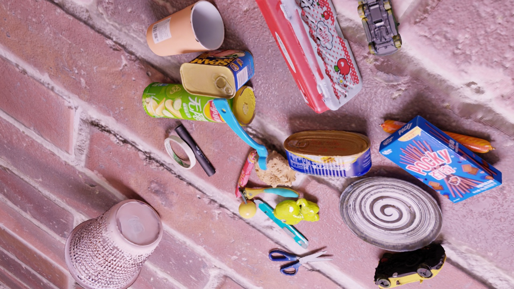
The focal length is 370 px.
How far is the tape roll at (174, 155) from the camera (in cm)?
81.8
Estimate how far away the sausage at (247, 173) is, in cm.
78.1
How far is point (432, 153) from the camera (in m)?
0.549
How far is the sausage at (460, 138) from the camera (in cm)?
56.2
